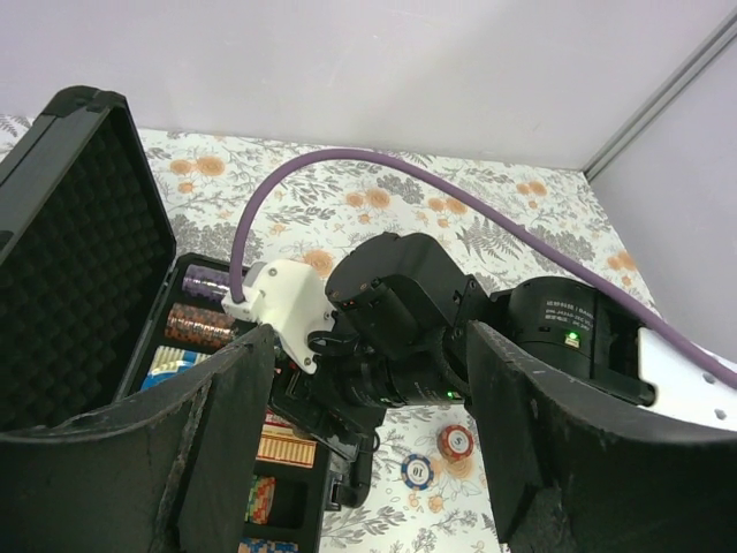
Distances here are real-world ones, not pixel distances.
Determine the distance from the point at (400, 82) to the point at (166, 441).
Approximately 71.1 centimeters

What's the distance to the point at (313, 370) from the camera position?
Approximately 32.0 centimeters

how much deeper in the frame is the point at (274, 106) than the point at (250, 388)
Approximately 56.5 centimeters

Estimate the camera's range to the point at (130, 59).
Approximately 57.2 centimeters

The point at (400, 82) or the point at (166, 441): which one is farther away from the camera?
The point at (400, 82)

